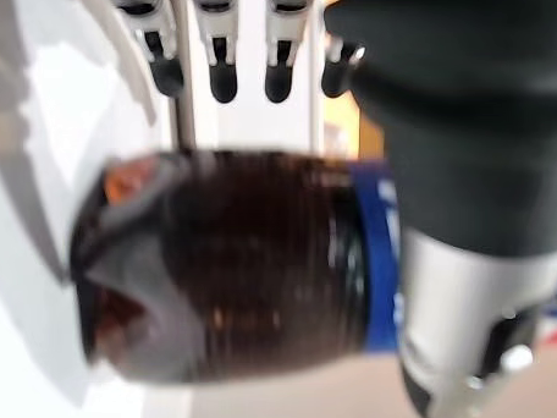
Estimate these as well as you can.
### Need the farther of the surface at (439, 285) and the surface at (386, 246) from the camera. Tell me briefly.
I think the surface at (386, 246).

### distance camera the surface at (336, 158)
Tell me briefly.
14.0 cm from the camera.

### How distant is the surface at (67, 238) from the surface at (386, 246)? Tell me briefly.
Straight line: 10.3 cm.

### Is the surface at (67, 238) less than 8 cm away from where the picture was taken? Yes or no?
No

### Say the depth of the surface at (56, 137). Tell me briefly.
It's roughly 11.7 cm from the lens.

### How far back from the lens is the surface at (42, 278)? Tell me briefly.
It's about 11.1 cm away.

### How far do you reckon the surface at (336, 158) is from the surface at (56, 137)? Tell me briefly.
Estimated: 9.3 cm.

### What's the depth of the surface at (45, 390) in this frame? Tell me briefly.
Around 11.4 cm.

